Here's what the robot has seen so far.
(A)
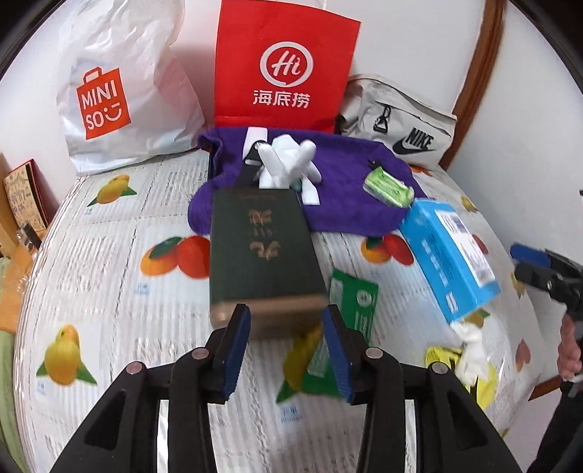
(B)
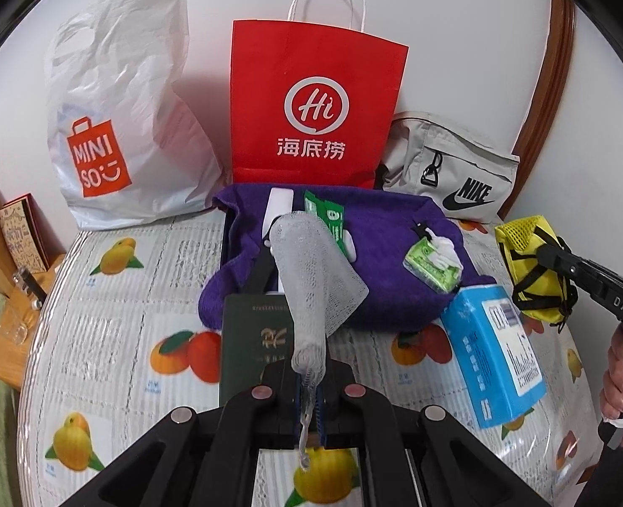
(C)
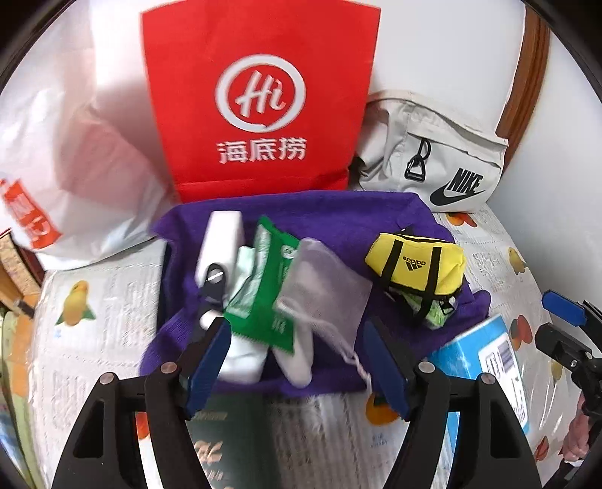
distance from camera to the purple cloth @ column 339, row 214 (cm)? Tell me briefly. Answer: I'd say 30 cm.
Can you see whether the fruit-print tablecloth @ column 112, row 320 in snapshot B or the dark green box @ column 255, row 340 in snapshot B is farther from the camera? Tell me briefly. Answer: It's the fruit-print tablecloth.
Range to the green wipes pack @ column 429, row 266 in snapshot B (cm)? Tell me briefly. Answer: It's 31 cm away.
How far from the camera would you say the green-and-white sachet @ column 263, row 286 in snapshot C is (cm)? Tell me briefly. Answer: Somewhere near 17 cm.
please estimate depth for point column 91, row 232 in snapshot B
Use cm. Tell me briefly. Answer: Approximately 30 cm.
